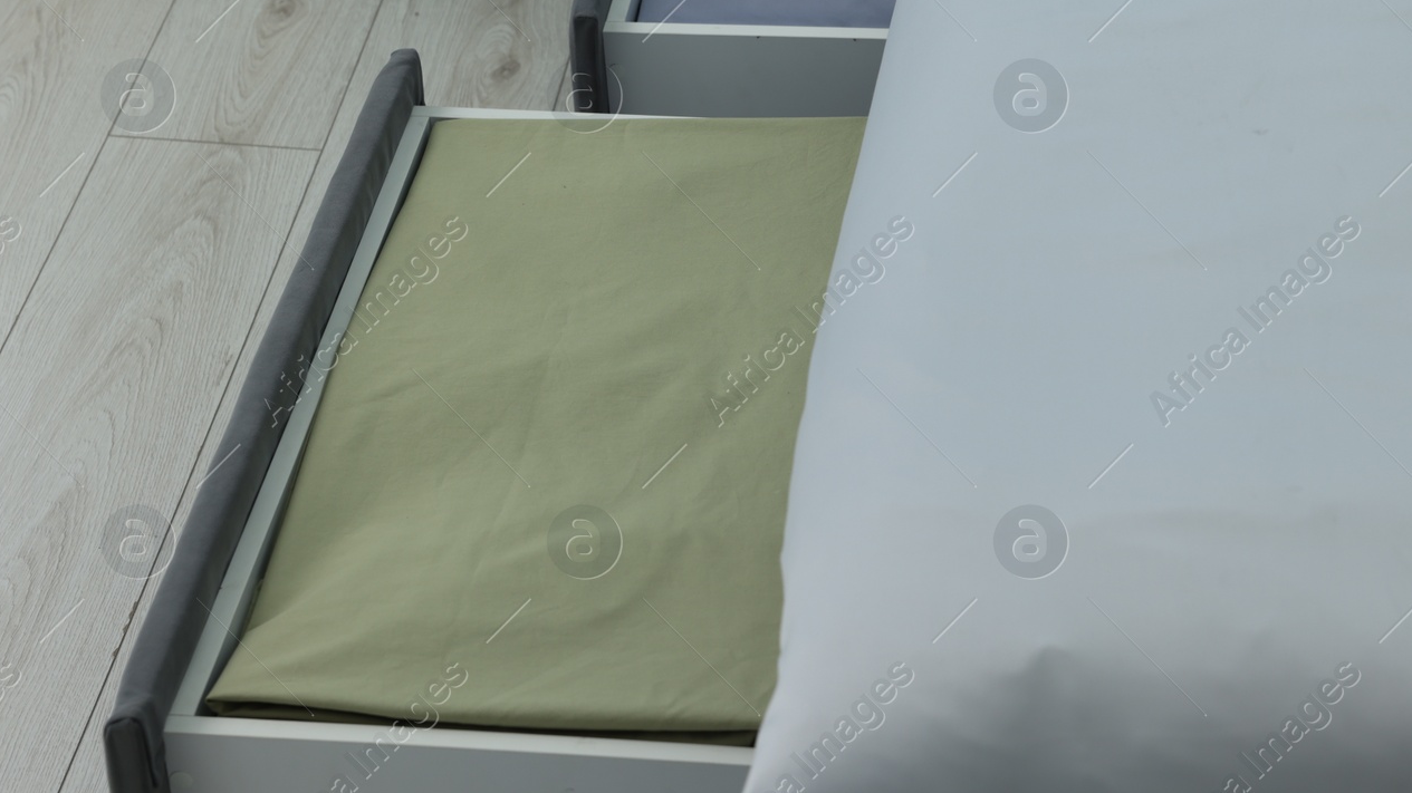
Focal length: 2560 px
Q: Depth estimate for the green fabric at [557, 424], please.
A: 6.6 ft
